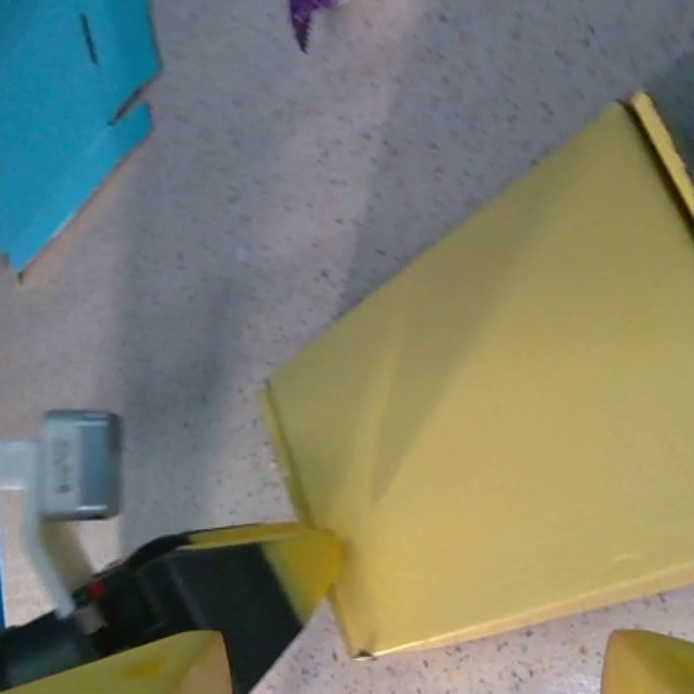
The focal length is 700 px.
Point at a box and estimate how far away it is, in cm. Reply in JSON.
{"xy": [565, 420], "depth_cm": 22.1}
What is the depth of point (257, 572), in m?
0.257
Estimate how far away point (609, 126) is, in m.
0.207
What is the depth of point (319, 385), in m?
0.301
